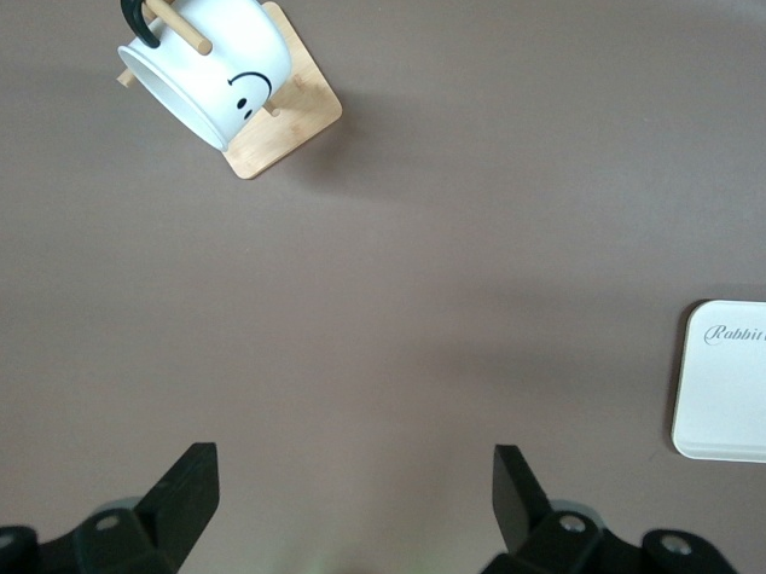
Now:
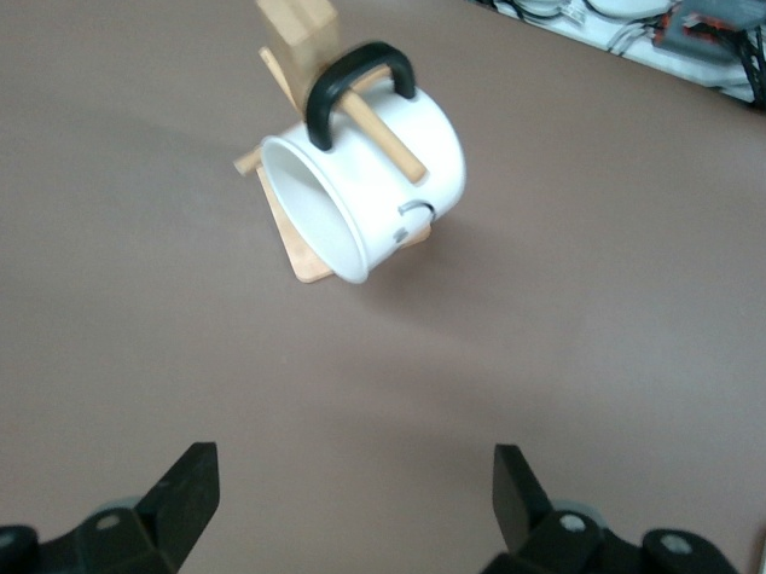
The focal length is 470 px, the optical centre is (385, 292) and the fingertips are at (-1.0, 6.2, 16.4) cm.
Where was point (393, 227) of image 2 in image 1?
[232, 98]
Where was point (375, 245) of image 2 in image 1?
[221, 117]
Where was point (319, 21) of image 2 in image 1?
out of view
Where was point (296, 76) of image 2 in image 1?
out of view
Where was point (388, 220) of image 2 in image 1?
[223, 93]
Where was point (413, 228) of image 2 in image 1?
[252, 95]
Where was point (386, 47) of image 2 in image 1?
out of view
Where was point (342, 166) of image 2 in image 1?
[168, 56]
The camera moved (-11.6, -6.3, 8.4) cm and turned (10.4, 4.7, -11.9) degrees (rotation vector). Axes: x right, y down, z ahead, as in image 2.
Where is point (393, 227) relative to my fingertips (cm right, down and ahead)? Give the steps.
Same point in image 1: (232, 98)
Lens distortion: small
Without the rotation = (232, 98) rotated by (-10.4, -4.7, 11.9) degrees = (233, 158)
Parallax in x = 233 - 393 = -160 px
Pixels from centre = 233 - 385 = -152 px
Depth = (focal length · move right - pixels from centre · move ahead) / parallax = (470 · (-11.6) - (-152) · 8.4) / (-160) = (-5452 - (-1276.8)) / (-160) = -4175.2 / (-160) = 26.1 cm
Right of the camera = (x - centre x) · depth / focal length = (393 - 385) · 26.1 / 470 = 0.4 cm
Down from the camera = (y - centre y) · depth / focal length = (227 - 292) · 26.1 / 470 = -3.6 cm
Offset = (right, down, depth) - fingertips = (0.4, -3.6, 26.1) - (-1.0, 6.2, 16.4) = (1.4, -9.8, 9.7) cm
Between the fingers? no
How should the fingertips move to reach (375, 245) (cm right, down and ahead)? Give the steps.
Same point in image 1: (221, 117)
Lens distortion: small
Without the rotation = (221, 117) rotated by (-10.4, -4.7, 11.9) degrees = (218, 172)
Parallax in x = 218 - 375 = -157 px
Pixels from centre = 218 - 385 = -167 px
Depth = (focal length · move right - pixels from centre · move ahead) / parallax = (470 · (-11.6) - (-167) · 8.4) / (-157) = (-5452 - (-1402.8)) / (-157) = -4049.2 / (-157) = 25.8 cm
Right of the camera = (x - centre x) · depth / focal length = (375 - 385) · 25.8 / 470 = -0.5 cm
Down from the camera = (y - centre y) · depth / focal length = (245 - 292) · 25.8 / 470 = -2.6 cm
Offset = (right, down, depth) - fingertips = (-0.5, -2.6, 25.8) - (-1.0, 6.2, 16.4) = (0.5, -8.8, 9.4) cm
Between the fingers? no
